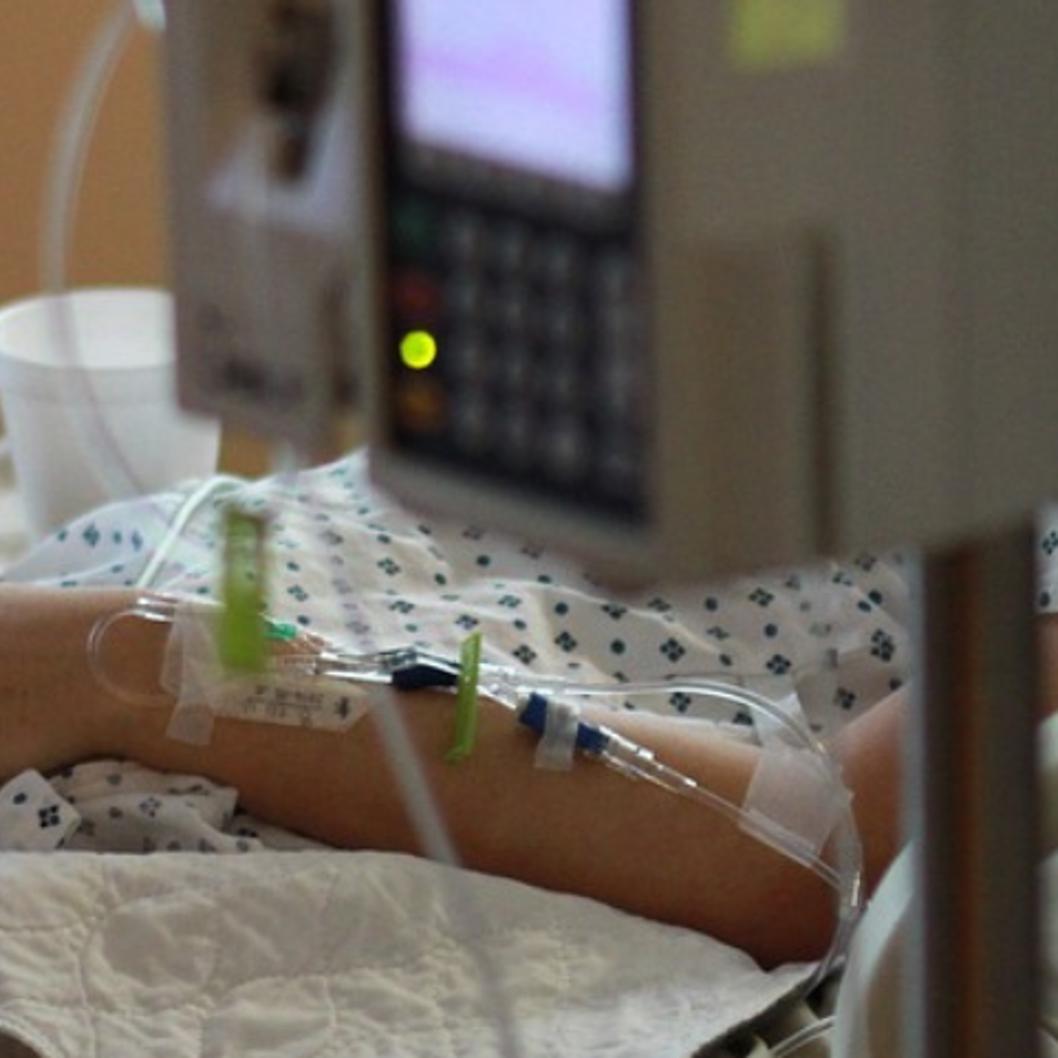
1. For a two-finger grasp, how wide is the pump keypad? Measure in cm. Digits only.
7.4
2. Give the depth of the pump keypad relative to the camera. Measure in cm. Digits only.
116.5
